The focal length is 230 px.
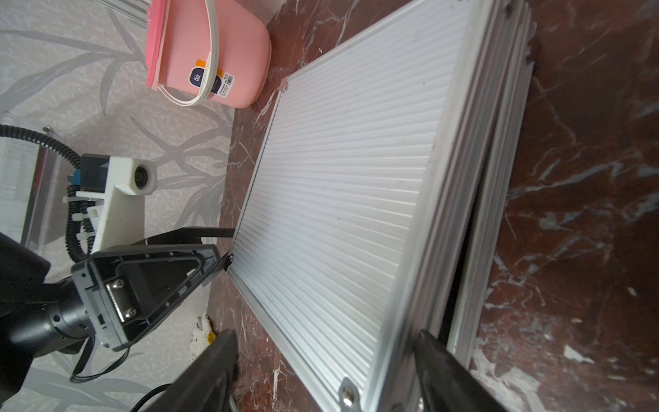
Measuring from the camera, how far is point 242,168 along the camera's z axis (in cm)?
53.0

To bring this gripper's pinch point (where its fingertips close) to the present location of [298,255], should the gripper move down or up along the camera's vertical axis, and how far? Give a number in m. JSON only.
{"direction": "up", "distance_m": 0.019}

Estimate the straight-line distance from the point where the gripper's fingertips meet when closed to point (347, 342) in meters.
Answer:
0.031

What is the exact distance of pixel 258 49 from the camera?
440mm

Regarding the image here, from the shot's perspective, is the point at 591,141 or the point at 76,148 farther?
the point at 76,148

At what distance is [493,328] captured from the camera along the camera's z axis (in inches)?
5.39

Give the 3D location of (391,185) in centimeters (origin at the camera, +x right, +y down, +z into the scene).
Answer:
(3.6, -1.1, 11.9)

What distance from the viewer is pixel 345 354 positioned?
0.118 m

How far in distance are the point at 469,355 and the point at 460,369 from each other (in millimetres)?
86

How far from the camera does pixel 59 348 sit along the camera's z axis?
0.206 meters

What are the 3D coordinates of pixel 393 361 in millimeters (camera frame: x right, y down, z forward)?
(30, 61, 98)

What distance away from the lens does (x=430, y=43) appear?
121 millimetres

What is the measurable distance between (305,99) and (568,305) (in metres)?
0.219

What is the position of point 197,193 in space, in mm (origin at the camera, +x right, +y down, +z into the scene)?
(-360, -38, 672)

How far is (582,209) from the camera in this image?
0.376 feet

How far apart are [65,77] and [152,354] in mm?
662

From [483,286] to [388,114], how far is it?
0.108 m

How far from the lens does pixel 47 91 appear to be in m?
0.487

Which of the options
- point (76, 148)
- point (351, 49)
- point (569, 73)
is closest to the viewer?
point (569, 73)

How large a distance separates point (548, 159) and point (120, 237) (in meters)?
0.317

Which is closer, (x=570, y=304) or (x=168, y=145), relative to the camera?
(x=570, y=304)

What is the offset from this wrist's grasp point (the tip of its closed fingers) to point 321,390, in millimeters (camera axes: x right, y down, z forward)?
(-1, 39, 26)

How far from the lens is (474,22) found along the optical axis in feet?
0.338

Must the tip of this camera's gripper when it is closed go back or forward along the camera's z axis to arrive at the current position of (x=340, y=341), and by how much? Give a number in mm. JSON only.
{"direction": "forward", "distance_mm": 27}

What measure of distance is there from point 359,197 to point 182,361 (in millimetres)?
817

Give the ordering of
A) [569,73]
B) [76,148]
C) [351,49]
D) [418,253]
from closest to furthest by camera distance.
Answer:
[418,253] → [569,73] → [351,49] → [76,148]
